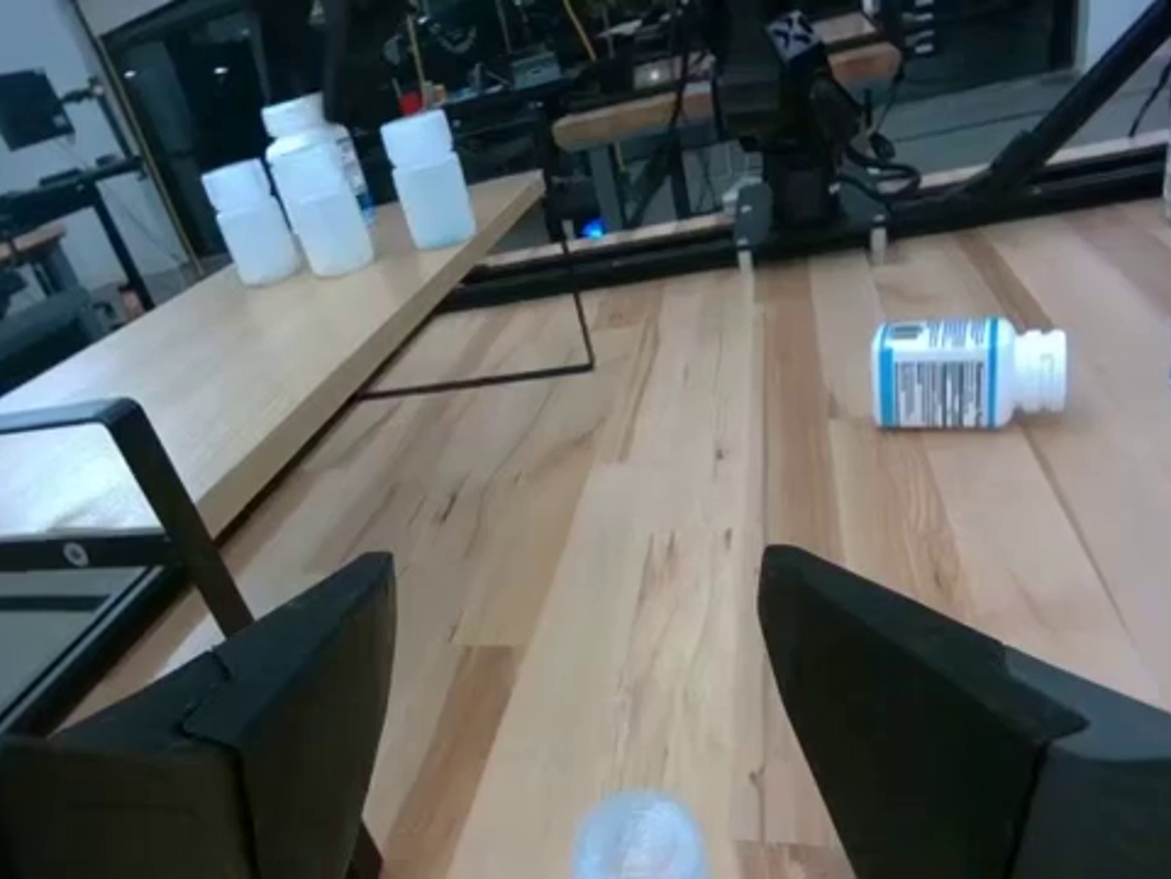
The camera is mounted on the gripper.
Ignore everything else; how wide is the bottle at x=959, y=369 (millimetres)? Number only. Answer: 53
Depth reading at the cap at x=415, y=135 (millimetres)? Number only. Answer: 372
Can you measure the cap at x=415, y=135 to the bottle at x=959, y=369 (millimetres)? Number only. Answer: 284
